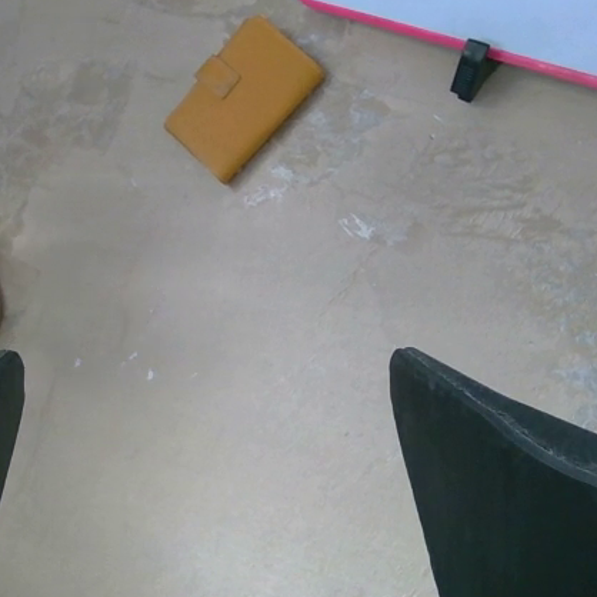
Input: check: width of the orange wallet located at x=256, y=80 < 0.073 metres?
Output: No.
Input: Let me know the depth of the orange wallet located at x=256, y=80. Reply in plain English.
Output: Relative to the camera, the orange wallet located at x=256, y=80 sits at a depth of 0.438 metres.
